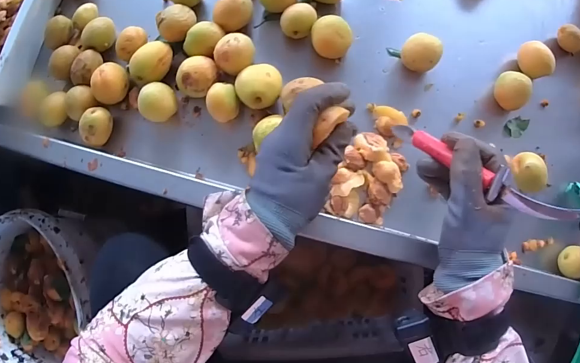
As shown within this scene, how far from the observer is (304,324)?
62.6cm

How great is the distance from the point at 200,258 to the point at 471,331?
0.774 ft

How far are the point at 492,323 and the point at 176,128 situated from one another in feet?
1.296

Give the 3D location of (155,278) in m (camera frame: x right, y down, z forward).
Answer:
(-0.118, 0.078, 0.295)

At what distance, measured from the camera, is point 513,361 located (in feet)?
0.827

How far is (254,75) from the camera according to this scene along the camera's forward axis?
38.1 centimetres

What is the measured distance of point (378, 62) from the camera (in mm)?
422

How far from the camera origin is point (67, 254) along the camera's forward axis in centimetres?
48.2

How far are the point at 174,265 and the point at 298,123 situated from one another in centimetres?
15.5

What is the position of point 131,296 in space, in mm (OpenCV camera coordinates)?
(-141, 93, 288)

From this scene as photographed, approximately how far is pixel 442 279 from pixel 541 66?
312 mm

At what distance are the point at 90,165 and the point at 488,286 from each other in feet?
1.356

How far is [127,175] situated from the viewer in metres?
0.364

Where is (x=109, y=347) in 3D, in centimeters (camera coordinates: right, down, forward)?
(-15.6, 12.9, 25.7)

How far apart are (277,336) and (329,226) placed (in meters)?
0.321

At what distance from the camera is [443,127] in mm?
411

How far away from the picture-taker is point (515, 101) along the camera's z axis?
0.374 meters

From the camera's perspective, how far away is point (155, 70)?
1.298 ft
